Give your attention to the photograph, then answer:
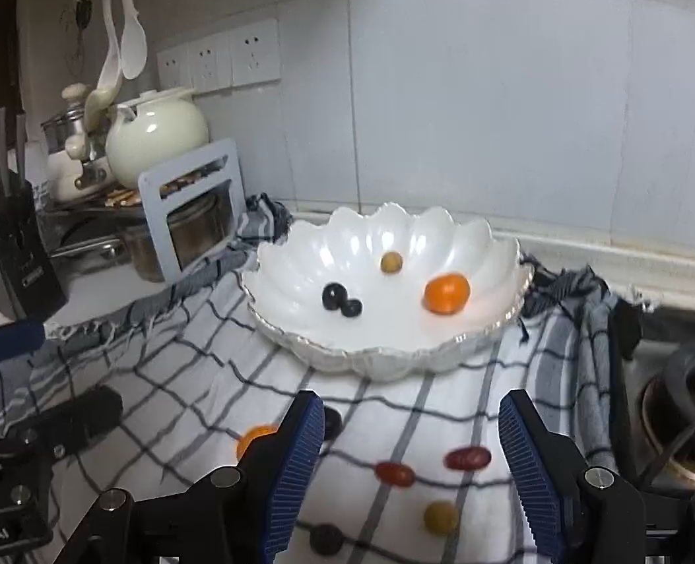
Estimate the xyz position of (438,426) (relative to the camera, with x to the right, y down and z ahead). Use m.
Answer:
(0.069, 0.113, 0.298)

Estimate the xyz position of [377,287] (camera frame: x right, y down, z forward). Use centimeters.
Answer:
(3.4, 0.6, 47.0)

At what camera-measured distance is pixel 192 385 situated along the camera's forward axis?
36.6cm

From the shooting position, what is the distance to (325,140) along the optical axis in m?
0.535

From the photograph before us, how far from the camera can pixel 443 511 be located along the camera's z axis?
0.217 metres

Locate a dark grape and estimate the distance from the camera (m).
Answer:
(325,539), 0.216 m

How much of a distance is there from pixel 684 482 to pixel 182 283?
55.3cm

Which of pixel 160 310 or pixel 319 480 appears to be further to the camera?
pixel 160 310

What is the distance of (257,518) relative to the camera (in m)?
0.070

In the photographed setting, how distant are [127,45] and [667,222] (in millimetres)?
780

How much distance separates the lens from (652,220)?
392mm

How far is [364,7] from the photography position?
0.419 meters

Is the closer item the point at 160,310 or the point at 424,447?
the point at 424,447

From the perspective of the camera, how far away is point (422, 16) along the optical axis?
399 millimetres

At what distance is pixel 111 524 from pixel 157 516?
0.011 m

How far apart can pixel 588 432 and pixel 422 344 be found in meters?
0.179

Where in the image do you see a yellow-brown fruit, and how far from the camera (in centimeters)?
[441,516], 21.5 centimeters

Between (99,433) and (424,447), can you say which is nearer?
(99,433)

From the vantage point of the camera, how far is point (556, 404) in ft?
0.927
